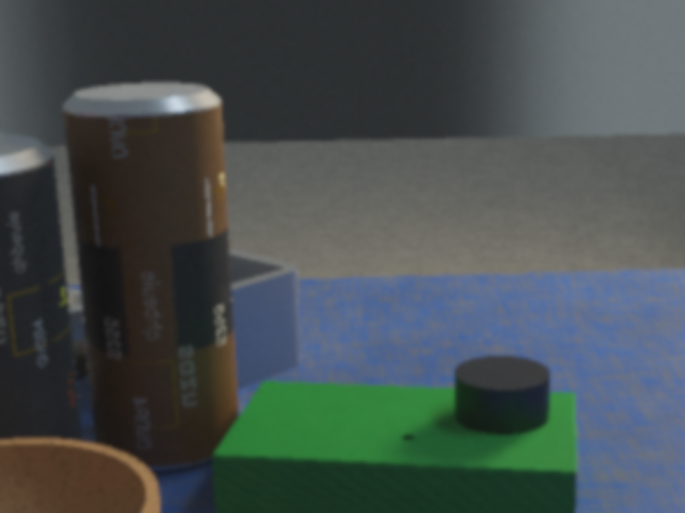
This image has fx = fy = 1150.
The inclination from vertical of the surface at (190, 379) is 0°.
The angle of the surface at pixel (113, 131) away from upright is 0°.
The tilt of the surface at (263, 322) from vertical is 0°.
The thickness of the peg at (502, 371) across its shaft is 1.3 in.
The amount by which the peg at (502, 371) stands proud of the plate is 0.6 in.
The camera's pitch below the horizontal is 15°.
